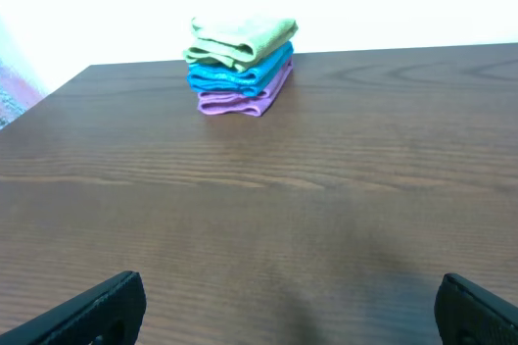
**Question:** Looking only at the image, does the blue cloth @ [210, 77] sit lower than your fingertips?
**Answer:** No.

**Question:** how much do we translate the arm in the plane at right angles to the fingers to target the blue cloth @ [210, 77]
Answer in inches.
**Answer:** I'd say 4.0 inches to the left and 0.2 inches up.

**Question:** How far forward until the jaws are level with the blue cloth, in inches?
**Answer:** 14.5 inches forward.

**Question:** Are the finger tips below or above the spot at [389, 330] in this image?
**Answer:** In the image, the finger tips are above the spot at [389, 330].

